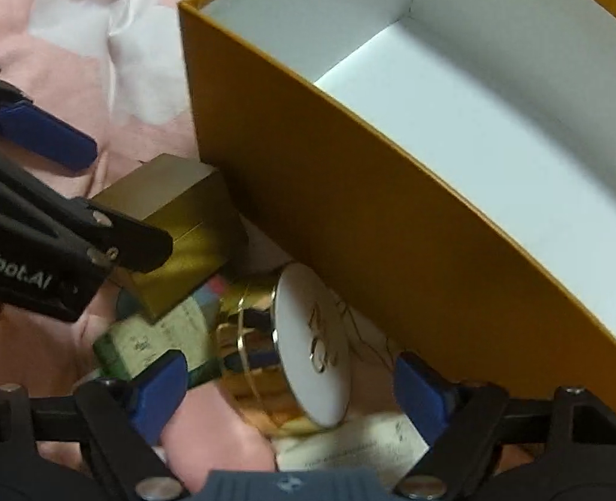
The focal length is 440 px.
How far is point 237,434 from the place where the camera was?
171 mm

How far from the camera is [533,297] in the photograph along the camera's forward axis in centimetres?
11.8

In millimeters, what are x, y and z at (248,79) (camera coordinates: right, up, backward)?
(-19, 55, -137)

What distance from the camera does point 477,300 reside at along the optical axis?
139mm

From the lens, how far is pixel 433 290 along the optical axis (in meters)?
0.15

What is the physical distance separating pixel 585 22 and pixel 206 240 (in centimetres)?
25.6

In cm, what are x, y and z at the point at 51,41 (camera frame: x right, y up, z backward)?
(-13.7, 11.4, -19.4)

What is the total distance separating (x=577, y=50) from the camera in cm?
23.0

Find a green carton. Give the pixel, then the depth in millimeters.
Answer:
(154, 337), 196 millimeters

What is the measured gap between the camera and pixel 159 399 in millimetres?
105

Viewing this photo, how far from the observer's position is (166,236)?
163 mm

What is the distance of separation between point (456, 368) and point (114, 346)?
0.511 feet

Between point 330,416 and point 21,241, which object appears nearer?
point 21,241

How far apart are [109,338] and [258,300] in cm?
7.8

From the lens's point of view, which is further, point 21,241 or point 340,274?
point 340,274

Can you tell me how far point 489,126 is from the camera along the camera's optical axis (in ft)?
0.91

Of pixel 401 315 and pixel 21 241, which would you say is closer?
pixel 21 241

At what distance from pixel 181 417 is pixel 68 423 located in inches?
4.09

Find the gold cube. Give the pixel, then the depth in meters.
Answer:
(185, 216), 0.187 meters

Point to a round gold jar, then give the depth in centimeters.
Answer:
(281, 359), 16.3 centimeters
